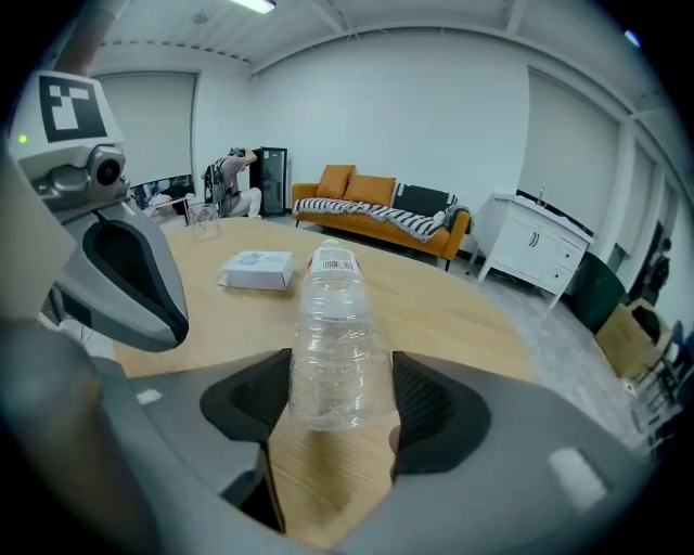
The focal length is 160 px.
* **deeper object, point (256, 153) vs point (402, 126):** point (256, 153)
* **straight-line distance point (273, 214) to point (256, 153):** 3.1ft
* **point (492, 227) distance from lens:** 3.9ft
* **nearer of point (423, 237) and point (288, 173):** point (423, 237)
* **which farther point (273, 214) vs point (449, 143):** point (273, 214)
